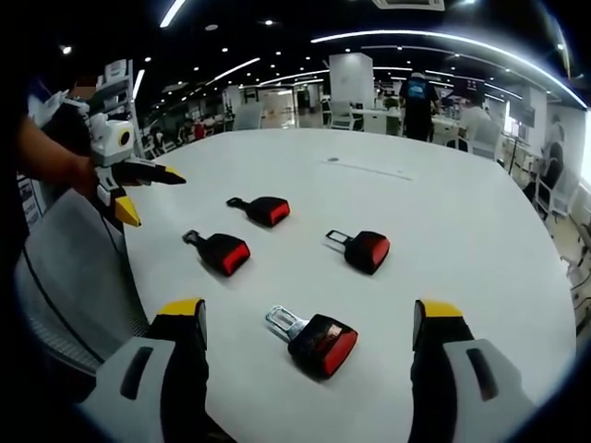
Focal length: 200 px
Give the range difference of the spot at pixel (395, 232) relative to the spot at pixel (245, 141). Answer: -852 millimeters
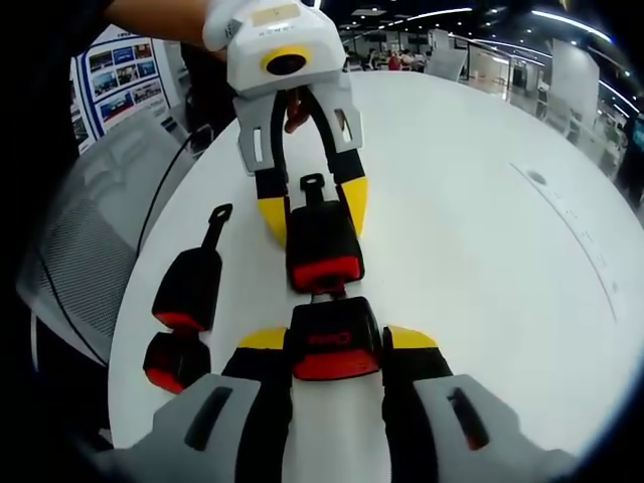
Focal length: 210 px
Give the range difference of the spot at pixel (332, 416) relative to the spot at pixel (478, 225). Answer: -77 millimeters
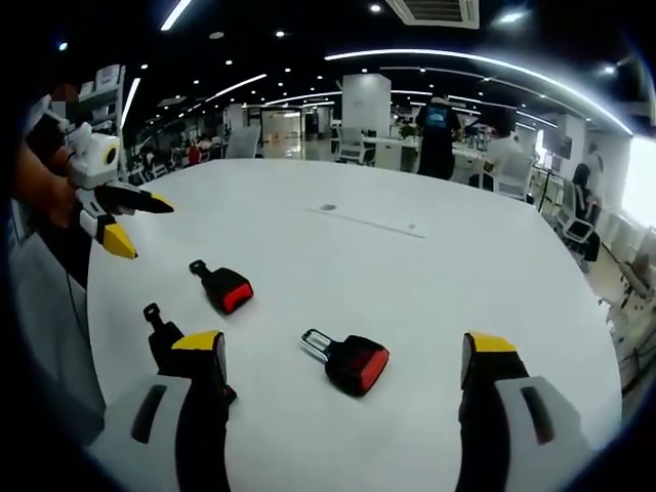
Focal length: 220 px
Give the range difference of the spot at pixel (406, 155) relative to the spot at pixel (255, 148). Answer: 1597 millimeters
